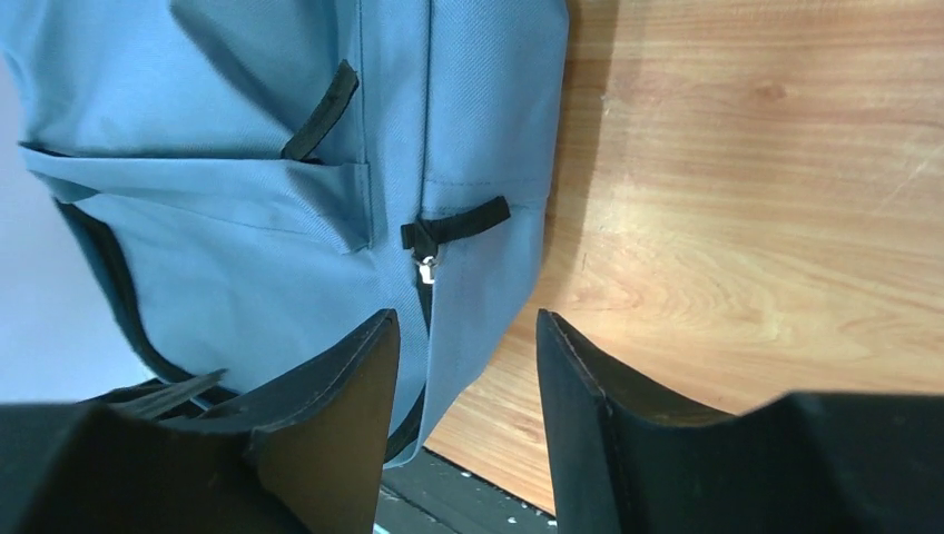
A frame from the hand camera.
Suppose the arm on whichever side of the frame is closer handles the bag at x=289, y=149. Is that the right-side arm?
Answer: no
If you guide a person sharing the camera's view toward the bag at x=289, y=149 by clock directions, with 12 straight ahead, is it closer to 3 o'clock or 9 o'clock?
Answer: 9 o'clock
